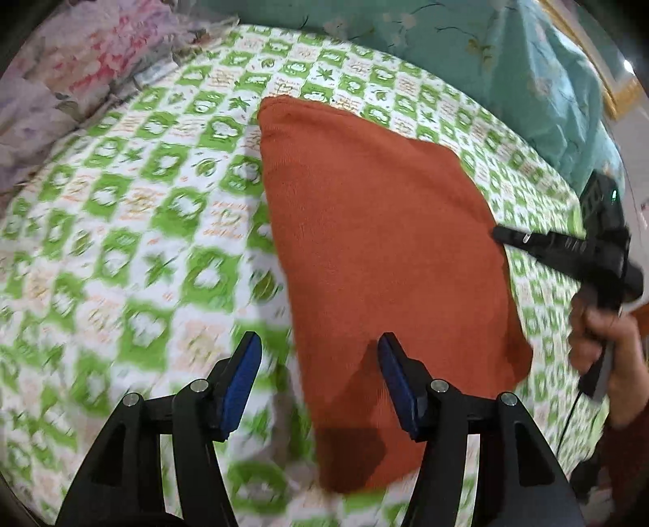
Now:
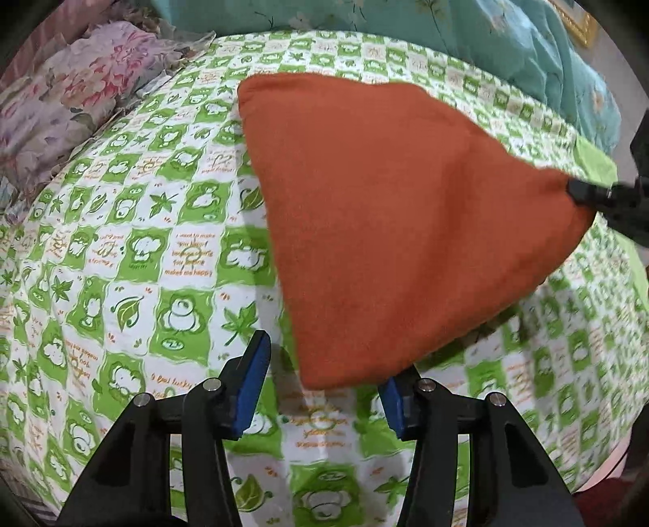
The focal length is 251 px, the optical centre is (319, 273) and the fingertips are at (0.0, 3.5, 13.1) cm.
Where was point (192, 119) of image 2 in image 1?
[195, 140]
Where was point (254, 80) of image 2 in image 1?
[279, 106]
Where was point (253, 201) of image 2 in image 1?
[265, 290]
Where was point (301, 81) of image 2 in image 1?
[330, 119]
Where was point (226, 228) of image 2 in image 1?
[236, 322]
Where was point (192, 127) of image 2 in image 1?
[195, 153]
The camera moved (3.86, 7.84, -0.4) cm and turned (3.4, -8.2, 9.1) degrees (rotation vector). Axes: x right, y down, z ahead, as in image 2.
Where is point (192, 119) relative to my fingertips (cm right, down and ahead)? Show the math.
Same point in image 1: (195, 140)
Lens distortion: too large to triangulate
Depth by eye ~ 21.8 cm
Right of the camera ~ -14.4 cm
Down from the camera ~ -17.4 cm
From the fingertips = (right, down, depth) - fingertips = (-14.4, -17.4, 21.8) - (0.0, 3.5, 13.1) = (-14.4, -20.9, 8.7) cm
Between the fingers? no
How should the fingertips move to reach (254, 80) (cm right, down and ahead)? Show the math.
Same point in image 1: (279, 106)
Lens distortion: too large to triangulate
Depth by eye ~ 20.2 cm
Right of the camera ~ -6.9 cm
Down from the camera ~ -20.5 cm
From the fingertips = (right, down, depth) - fingertips = (-6.9, -20.5, 20.2) - (0.0, 3.5, 13.1) = (-6.9, -24.0, 7.1) cm
Between the fingers? no
